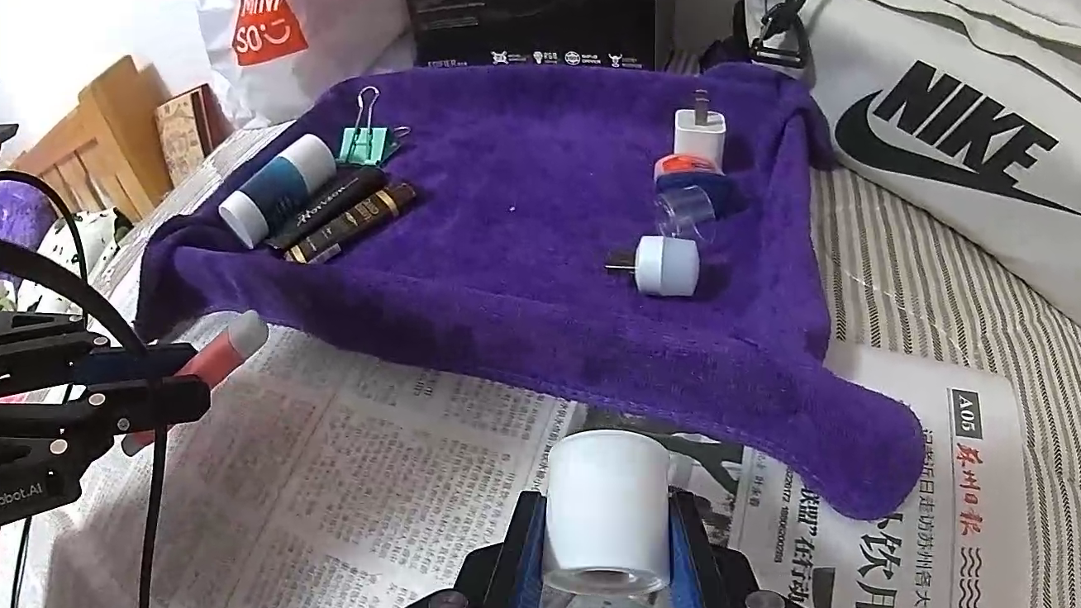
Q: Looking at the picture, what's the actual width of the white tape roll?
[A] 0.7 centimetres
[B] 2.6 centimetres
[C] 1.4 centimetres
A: B
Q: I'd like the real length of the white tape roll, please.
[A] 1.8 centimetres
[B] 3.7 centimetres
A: B
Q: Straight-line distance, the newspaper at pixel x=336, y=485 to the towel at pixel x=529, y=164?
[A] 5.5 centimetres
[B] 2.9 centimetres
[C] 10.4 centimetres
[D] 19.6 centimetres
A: D
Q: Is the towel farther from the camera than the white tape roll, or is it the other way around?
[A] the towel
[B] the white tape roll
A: A
